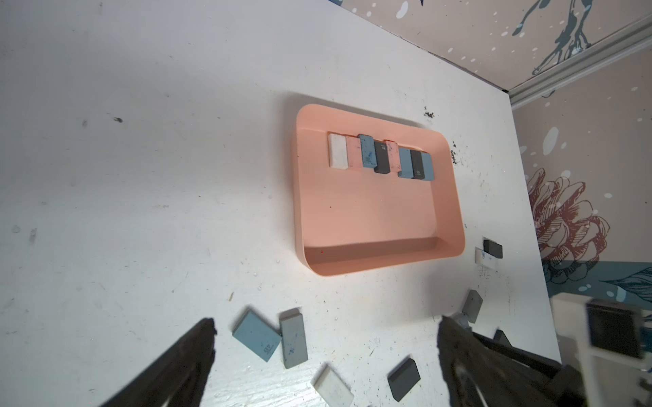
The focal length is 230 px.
- Tap the dark grey eraser near (404, 379) on its right side, camera view. Does the dark grey eraser near (404, 379) end up farther or closer, relative to the light blue eraser near (256, 334)?
- closer
- Imagine showing someone this image flipped left-to-right; which object would they see farther right, the dark grey eraser near (404, 379) or the light blue eraser near (256, 334)?
- the light blue eraser
